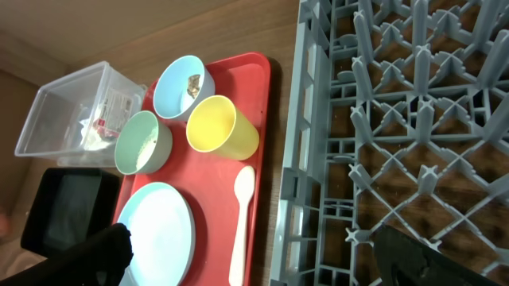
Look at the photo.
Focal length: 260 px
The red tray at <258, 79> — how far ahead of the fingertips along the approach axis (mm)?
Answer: I'd say 346 mm.
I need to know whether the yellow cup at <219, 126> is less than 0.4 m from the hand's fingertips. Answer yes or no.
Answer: yes
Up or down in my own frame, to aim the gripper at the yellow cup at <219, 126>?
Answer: It's down in the gripper's frame.
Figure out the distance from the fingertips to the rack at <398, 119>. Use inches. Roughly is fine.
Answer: Distance is 10 in.
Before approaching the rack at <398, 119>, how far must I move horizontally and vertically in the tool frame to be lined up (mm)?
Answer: The gripper should go 156 mm to the right and 21 mm down.
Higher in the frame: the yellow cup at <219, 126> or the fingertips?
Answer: In the frame, the yellow cup at <219, 126> appears higher than the fingertips.
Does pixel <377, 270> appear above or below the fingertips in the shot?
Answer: In the shot, pixel <377, 270> is below the fingertips.
